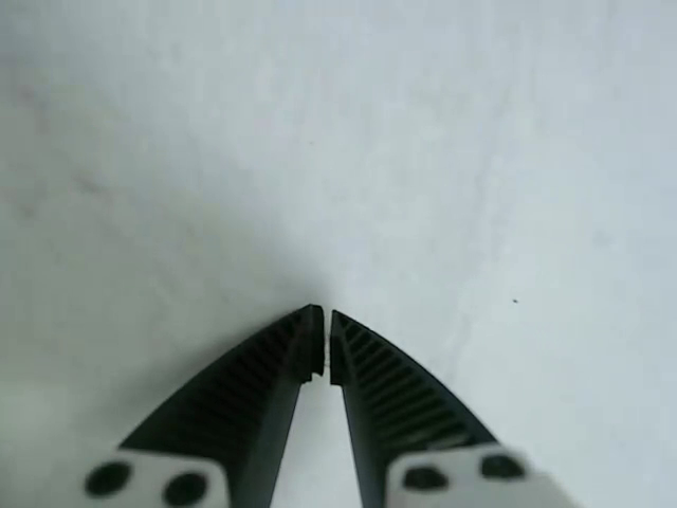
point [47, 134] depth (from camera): 4.2 in
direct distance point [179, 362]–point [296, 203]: 1.9 in
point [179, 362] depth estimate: 4.7 in
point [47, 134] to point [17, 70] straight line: 0.6 in
